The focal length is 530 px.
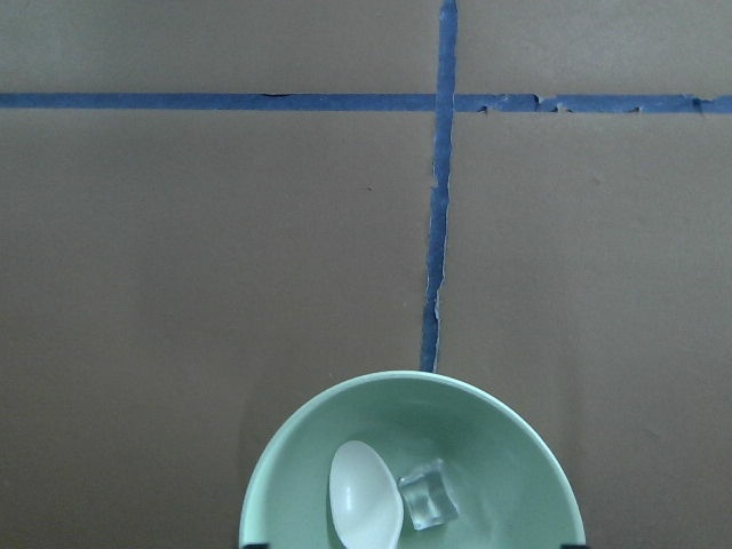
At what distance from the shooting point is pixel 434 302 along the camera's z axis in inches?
10.85

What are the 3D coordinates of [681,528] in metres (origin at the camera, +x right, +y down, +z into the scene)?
(0.147, 0.120, 0.246)

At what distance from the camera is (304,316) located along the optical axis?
0.932 feet

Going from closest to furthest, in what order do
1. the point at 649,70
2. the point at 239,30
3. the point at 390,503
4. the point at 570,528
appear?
the point at 570,528 < the point at 390,503 < the point at 649,70 < the point at 239,30

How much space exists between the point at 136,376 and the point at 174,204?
0.10 m

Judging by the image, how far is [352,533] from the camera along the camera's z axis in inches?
10.08

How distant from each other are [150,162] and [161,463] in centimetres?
17.0

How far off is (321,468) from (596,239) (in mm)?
177

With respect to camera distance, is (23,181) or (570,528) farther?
(23,181)

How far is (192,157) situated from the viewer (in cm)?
30.5

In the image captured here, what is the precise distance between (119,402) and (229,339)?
0.07 meters

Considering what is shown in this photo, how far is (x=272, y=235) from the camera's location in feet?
0.96

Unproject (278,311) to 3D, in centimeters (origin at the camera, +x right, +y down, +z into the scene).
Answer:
(-4.8, 2.1, 28.7)

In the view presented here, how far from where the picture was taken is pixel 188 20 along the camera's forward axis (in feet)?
1.04

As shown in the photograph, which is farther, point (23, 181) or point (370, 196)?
point (23, 181)

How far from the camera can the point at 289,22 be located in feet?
1.01

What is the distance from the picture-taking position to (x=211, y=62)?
1.023 ft

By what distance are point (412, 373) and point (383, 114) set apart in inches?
5.87

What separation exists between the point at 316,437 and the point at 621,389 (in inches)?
5.88

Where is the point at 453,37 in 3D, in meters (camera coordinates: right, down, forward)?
(0.048, -0.131, 0.293)

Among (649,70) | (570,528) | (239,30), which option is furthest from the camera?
(239,30)

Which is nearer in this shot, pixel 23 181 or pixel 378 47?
pixel 378 47

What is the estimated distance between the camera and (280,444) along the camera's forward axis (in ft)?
0.72
